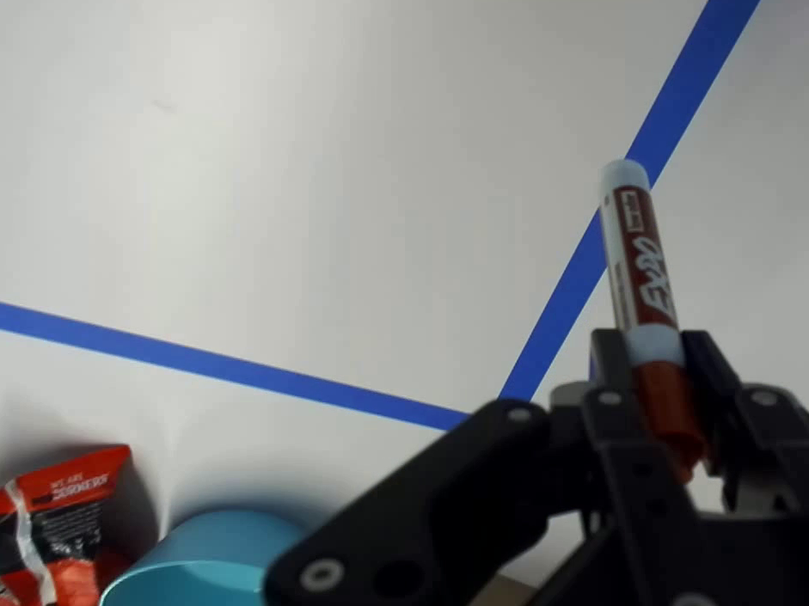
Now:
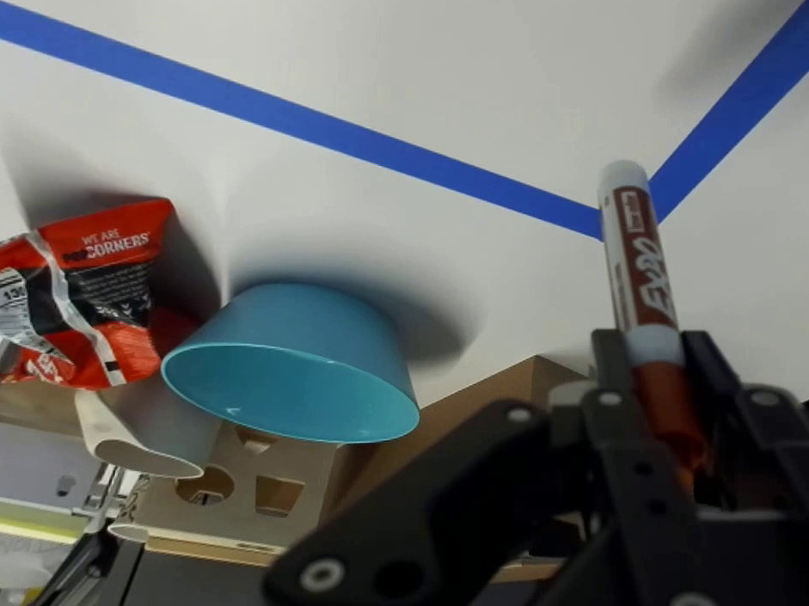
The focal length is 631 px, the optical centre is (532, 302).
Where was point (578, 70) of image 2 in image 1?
[435, 319]
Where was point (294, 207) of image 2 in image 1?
[232, 440]
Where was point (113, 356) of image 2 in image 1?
[54, 596]
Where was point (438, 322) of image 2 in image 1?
hidden
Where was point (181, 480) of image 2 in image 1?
out of view
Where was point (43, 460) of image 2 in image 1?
out of view
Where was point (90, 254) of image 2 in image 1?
[55, 497]
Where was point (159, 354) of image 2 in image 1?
[99, 589]
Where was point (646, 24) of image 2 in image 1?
[472, 289]
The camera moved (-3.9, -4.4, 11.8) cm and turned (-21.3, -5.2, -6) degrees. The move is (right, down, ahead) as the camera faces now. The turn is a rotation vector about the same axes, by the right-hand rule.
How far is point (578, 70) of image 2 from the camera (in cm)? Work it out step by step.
Same point in image 1: (435, 319)
Lens distortion: small
With the camera's turn undone = (435, 319) rotated by (21.3, 5.2, 6) degrees = (501, 69)
Shift in x = 501 - 578 = -77 px
Pixels from centre = 501 - 532 = -31 px
Depth = (focal length · move right - pixels from centre · move ahead) / shift = (631 · (-3.9) - (-31) · 11.8) / (-77) = (-2460.9 - (-365.8)) / (-77) = -2095.1 / (-77) = 27.2 cm
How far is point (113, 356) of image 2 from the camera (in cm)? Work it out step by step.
Same point in image 1: (54, 596)
Lens distortion: small
With the camera's turn undone = (54, 596) rotated by (21.3, 5.2, 6) degrees = (158, 293)
Shift in y = 293 - 356 = -63 px
Pixels from centre = 293 - 302 = -9 px
Depth = (focal length · move down - pixels from centre · move ahead) / shift = (631 · (-4.4) - (-9) · 11.8) / (-63) = (-2776.4 - (-106.2)) / (-63) = -2670.2 / (-63) = 42.4 cm
